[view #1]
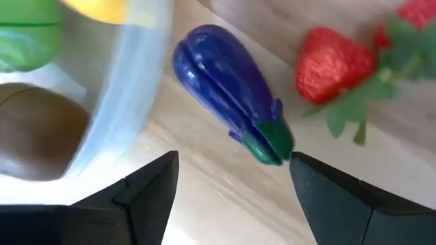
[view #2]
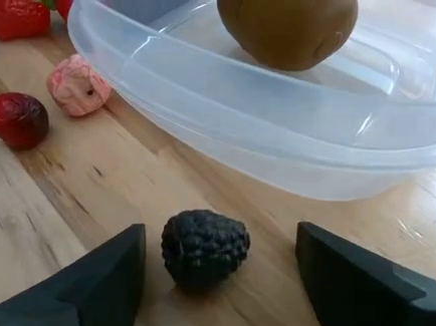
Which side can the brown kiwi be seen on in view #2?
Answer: right
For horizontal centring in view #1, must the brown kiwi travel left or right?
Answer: right
